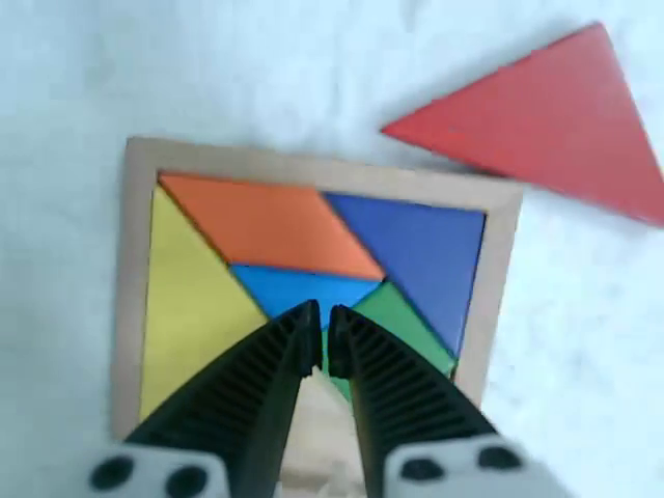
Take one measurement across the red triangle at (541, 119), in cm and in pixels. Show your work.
Actual span: about 4.5 cm
Edge pixels: (522, 179), (568, 35)
Span in pixels = sqrt((568 - 522)^2 + (179 - 35)^2) = 151 px
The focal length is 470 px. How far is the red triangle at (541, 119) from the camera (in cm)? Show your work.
Distance = focal length * actual span / span in pixels = 470 * 4.5 / 151 = 14.0 cm
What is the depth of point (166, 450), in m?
0.078
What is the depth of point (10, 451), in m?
0.171
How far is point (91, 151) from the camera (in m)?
0.152
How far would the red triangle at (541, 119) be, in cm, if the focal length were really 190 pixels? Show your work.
Distance = focal length * actual span / span in pixels = 190 * 4.5 / 151 = 5.7 cm
